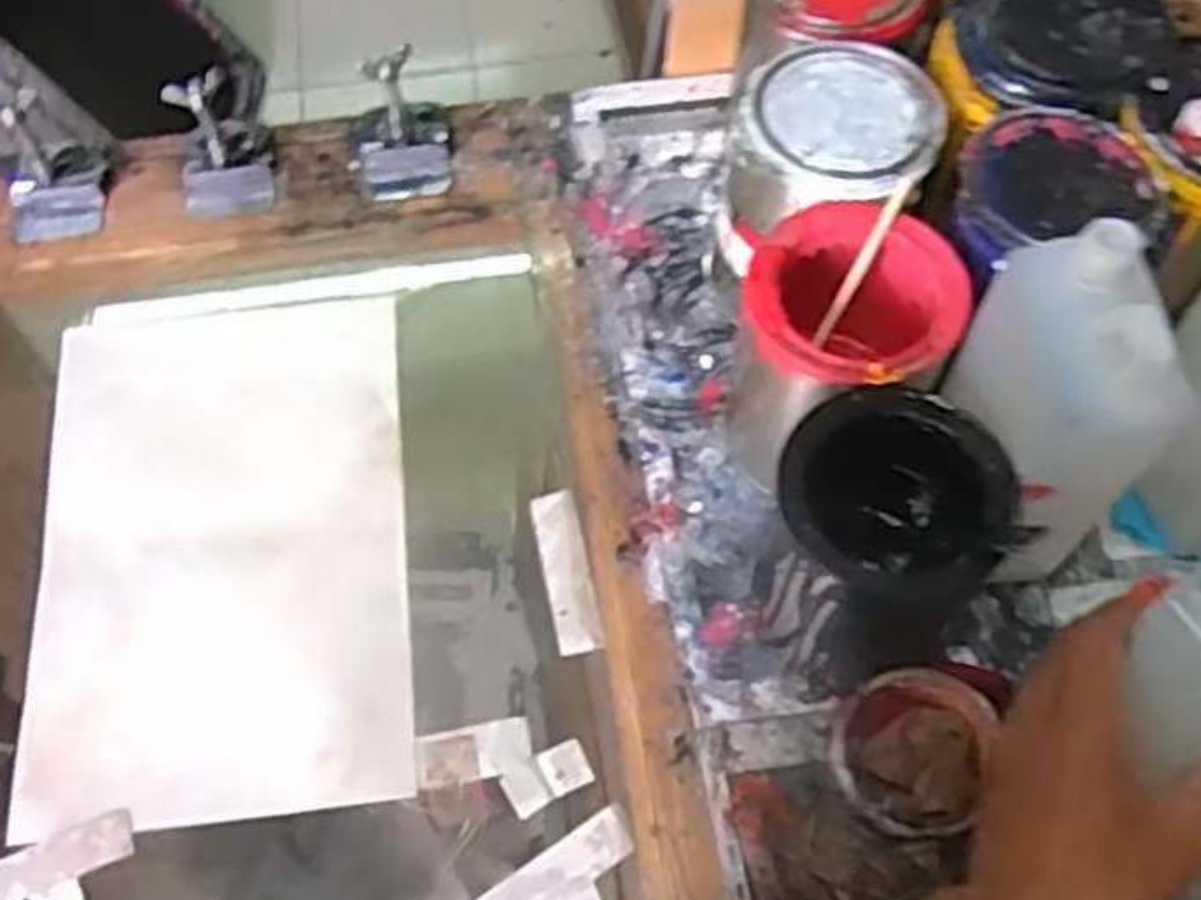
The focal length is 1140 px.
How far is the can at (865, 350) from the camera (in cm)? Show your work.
Edges: (725, 435), (964, 264)
Real span ≈ 16.2 cm
Span in the image = √((964 - 725)² + (435 - 264)²) = 294 px
Distance = focal length × real span / span in the image = 1140 × 16.2 / 294 = 62.8 cm
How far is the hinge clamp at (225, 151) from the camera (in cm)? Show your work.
Edges: (209, 67), (245, 214)
Real span ≈ 10.0 cm
Span in the image = √((245 - 209)² + (214 - 67)²) = 151 px
Distance = focal length × real span / span in the image = 1140 × 10.0 / 151 = 75.5 cm
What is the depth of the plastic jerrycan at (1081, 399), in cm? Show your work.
Edges: (1029, 244), (1103, 523)
Real span ≈ 13.9 cm
Span in the image = √((1103 - 1029)² + (523 - 244)²) = 289 px
Distance = focal length × real span / span in the image = 1140 × 13.9 / 289 = 54.8 cm
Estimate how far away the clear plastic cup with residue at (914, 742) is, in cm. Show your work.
Edges: (914, 667), (914, 838)
Real span ≈ 8.6 cm
Span in the image = 838 - 667 = 171 px
Distance = focal length × real span / span in the image = 1140 × 8.6 / 171 = 57.3 cm
